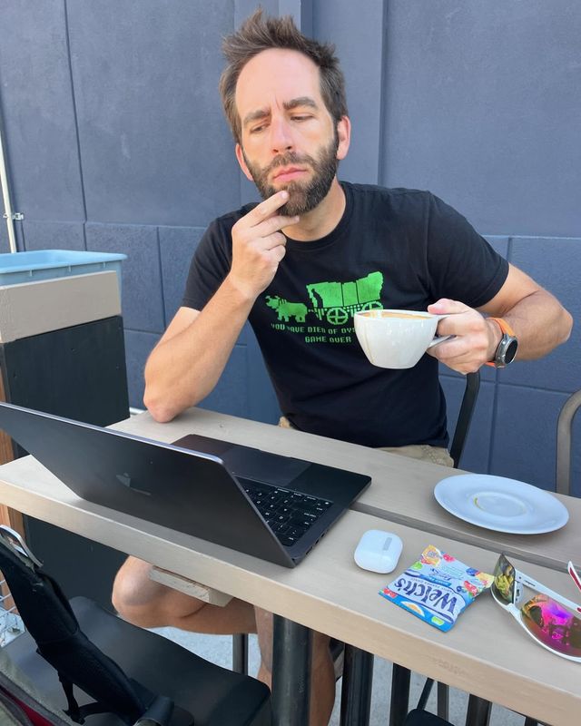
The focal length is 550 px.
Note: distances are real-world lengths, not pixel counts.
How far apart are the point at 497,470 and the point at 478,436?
0.16m

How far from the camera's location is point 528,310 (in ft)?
4.10

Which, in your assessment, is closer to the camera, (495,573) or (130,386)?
(495,573)

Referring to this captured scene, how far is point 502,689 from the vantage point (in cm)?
51

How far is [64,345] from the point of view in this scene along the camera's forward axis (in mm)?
1631

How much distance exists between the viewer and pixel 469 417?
4.52 feet

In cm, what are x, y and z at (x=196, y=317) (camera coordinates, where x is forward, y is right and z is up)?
(126, -21, 10)

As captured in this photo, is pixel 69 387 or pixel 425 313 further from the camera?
pixel 69 387

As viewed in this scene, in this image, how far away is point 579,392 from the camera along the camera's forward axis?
1127mm

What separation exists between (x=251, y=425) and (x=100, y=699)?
1.91ft

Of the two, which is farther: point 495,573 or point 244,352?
point 244,352

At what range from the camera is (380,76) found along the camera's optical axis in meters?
2.14

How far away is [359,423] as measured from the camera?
1.34m

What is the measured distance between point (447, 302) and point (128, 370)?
2.74m

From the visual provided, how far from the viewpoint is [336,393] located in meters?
1.36

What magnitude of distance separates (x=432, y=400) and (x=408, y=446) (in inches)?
6.1

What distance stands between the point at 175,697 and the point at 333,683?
1.22ft

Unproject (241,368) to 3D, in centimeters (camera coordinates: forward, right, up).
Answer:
(285, -25, -3)

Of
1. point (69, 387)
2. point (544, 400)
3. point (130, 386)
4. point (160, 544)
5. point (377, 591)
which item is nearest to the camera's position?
point (377, 591)

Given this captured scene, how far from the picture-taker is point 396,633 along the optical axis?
56 centimetres

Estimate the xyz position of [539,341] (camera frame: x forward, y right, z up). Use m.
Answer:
(1.22, 0.55, 0.05)

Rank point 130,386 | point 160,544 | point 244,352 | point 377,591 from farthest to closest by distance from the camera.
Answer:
point 130,386 > point 244,352 > point 160,544 > point 377,591

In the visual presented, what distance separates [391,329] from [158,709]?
0.55 meters
